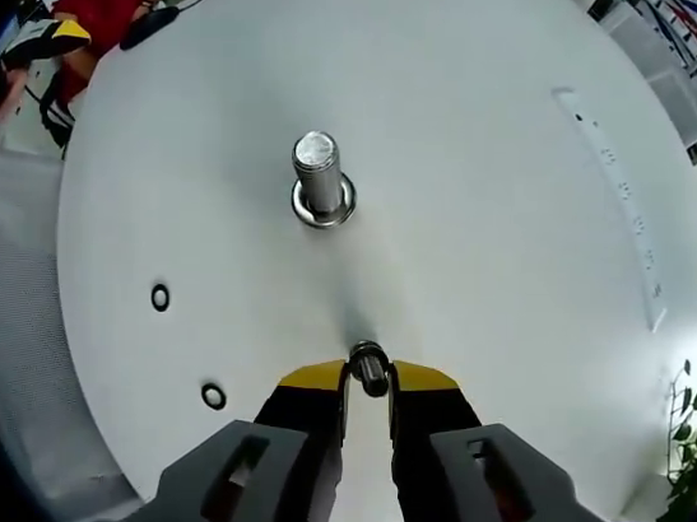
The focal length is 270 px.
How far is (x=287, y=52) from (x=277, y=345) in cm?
24.3

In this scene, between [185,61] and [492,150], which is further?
[185,61]

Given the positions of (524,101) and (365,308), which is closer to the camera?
(365,308)

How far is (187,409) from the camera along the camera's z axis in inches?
5.71

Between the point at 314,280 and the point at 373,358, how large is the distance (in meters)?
0.057

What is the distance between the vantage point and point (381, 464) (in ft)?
0.459

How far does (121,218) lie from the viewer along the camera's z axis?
0.545ft

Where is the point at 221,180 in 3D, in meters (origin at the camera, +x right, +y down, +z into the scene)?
(-0.090, -0.056, 0.169)

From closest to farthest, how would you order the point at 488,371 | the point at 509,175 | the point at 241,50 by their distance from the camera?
the point at 488,371 → the point at 509,175 → the point at 241,50

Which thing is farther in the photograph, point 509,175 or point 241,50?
point 241,50

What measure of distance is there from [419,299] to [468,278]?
35 millimetres

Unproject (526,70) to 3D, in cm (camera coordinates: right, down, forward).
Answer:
(19.4, -20.5, 19.0)

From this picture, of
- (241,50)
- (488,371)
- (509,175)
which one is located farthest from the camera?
(241,50)

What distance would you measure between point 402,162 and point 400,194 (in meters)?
0.024

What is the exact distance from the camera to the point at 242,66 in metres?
0.187

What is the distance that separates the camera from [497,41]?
0.198 m

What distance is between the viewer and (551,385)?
14.5 centimetres

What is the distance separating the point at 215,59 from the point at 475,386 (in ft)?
1.175

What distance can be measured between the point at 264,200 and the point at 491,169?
16.1 centimetres

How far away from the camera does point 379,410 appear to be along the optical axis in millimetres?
146

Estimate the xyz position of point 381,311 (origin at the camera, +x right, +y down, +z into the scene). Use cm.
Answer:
(1.9, 2.9, 15.5)

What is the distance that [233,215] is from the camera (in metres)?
0.165

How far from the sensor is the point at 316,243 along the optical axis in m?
0.162
